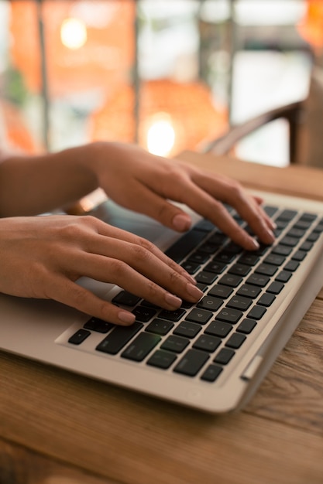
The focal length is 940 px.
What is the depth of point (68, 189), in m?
2.146
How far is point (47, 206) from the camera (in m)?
2.182
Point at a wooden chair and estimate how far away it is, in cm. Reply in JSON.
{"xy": [258, 123], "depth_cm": 285.0}
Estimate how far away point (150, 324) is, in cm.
158.2
